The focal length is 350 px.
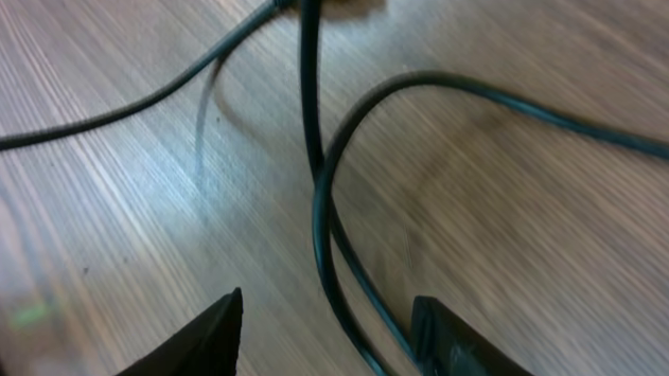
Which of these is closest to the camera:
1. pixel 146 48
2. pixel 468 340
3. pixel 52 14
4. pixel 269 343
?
pixel 468 340

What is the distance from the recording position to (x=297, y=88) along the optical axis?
0.598ft

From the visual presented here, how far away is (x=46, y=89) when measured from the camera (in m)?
0.26

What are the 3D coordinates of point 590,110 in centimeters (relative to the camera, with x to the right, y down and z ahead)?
(10.2, -3.1, 13.6)

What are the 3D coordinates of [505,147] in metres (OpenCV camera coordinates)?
(0.073, -0.017, 0.147)

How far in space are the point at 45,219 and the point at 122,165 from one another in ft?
0.32

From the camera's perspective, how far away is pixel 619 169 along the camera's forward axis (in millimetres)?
133

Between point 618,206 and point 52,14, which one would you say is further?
point 52,14

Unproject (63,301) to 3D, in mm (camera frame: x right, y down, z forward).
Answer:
(-209, 87, 261)

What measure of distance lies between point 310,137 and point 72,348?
0.25 m

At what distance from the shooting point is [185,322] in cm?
21.6

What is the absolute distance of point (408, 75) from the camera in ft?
0.53

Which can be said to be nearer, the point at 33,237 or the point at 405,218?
the point at 405,218

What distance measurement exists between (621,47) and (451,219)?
0.09 meters

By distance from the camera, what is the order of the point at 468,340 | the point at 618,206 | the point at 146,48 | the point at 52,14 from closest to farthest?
1. the point at 468,340
2. the point at 618,206
3. the point at 146,48
4. the point at 52,14

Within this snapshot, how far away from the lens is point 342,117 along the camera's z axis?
173mm

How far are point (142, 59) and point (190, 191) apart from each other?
9.4 cm

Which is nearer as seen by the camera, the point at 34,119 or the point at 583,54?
the point at 583,54

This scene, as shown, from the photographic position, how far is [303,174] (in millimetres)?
182

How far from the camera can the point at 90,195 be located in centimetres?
24.5

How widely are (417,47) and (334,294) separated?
127 millimetres

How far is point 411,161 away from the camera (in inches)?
6.37

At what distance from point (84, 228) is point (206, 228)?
114 mm
